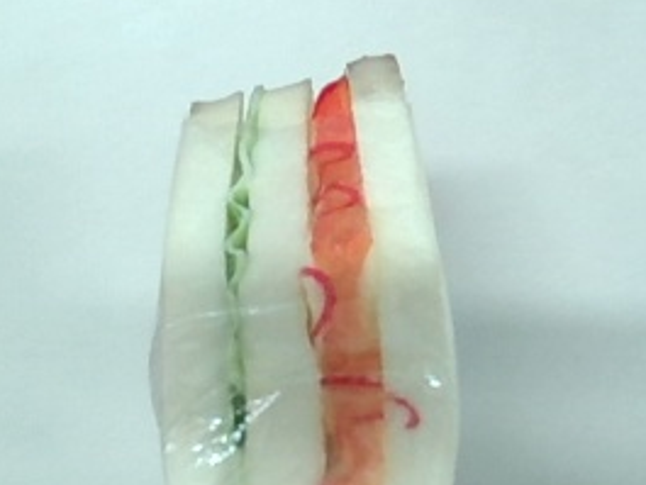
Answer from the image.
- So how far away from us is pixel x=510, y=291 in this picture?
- I'd say 328 millimetres.
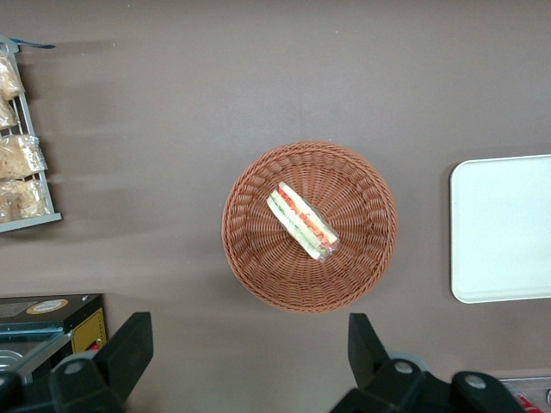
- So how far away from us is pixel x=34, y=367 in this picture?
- I'd say 451 millimetres.
